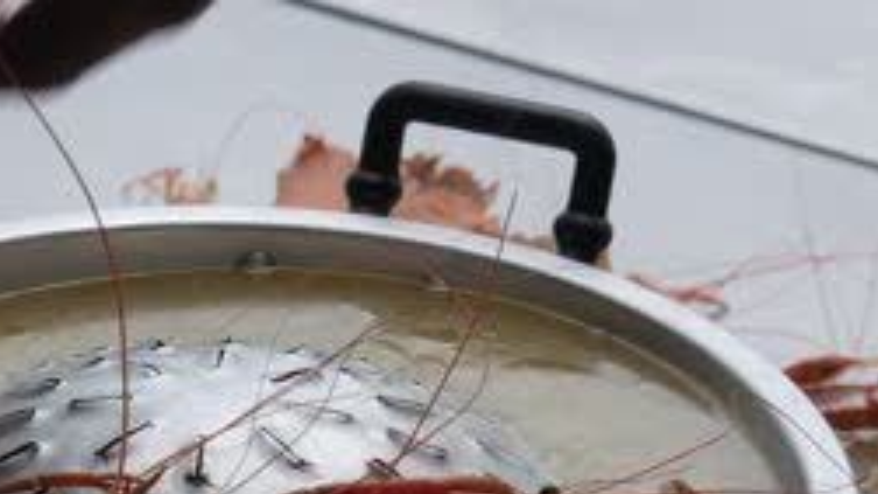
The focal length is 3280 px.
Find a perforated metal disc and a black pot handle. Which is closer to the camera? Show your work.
Perforated metal disc: pixel (183, 418), depth ≈ 82.3 cm
Black pot handle: pixel (491, 120), depth ≈ 91.3 cm
Comparison: 82.3 < 91.3
Closer: perforated metal disc
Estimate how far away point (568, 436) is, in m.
0.895
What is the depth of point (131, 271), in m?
0.972
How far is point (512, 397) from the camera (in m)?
0.912
